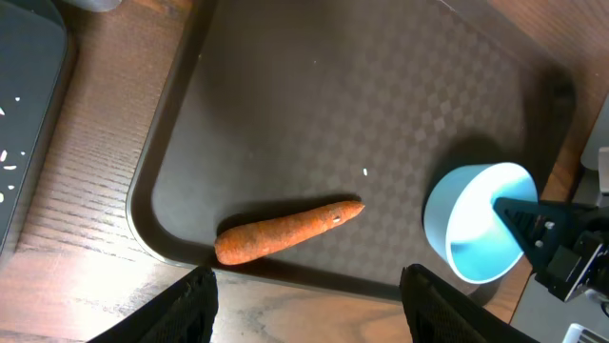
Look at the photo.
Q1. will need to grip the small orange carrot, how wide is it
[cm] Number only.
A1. 2.3

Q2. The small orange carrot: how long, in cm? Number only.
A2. 11.6

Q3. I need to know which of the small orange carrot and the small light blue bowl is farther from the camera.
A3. small light blue bowl

